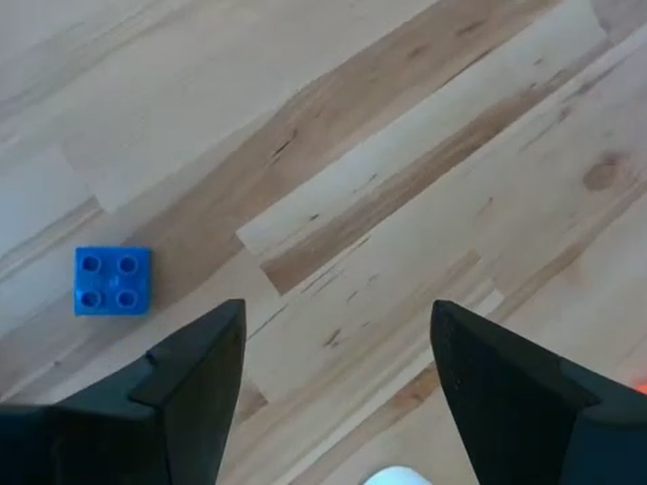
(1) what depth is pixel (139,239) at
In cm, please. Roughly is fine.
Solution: 22
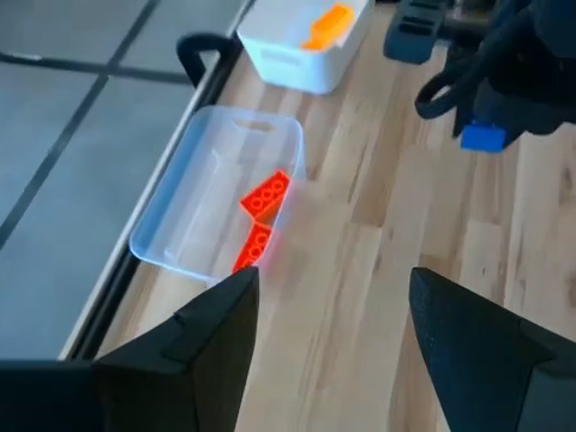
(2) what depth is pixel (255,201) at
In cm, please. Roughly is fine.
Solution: 45
